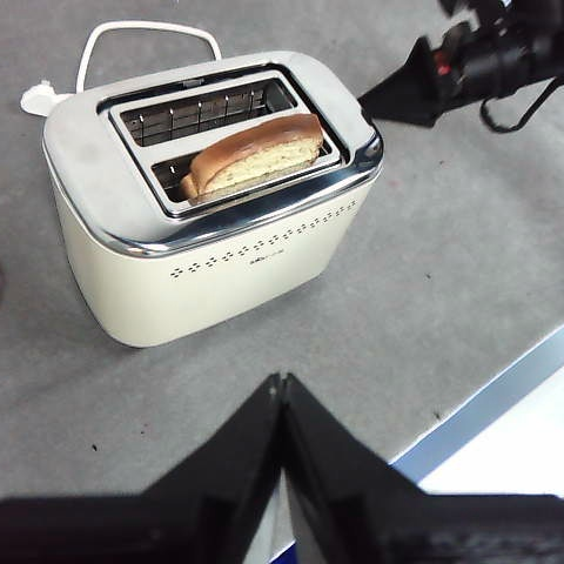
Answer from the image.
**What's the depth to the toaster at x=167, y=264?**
35.6 cm

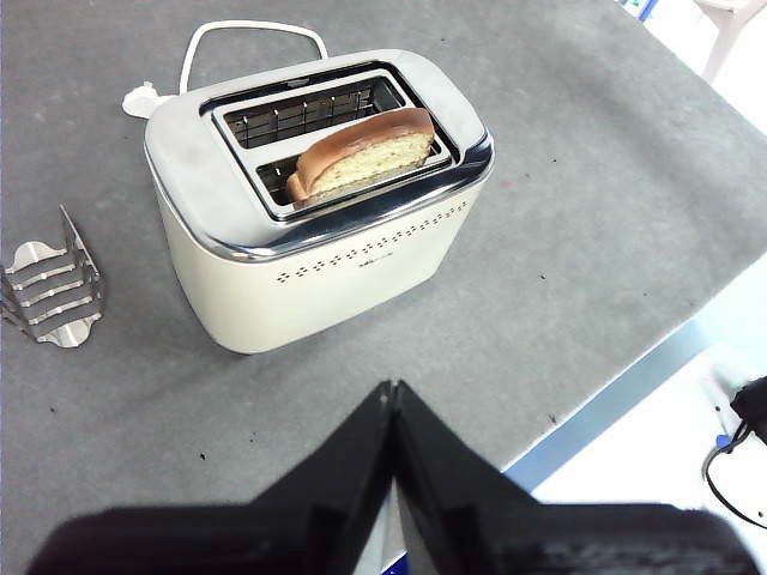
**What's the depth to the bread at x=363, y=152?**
35.0 cm

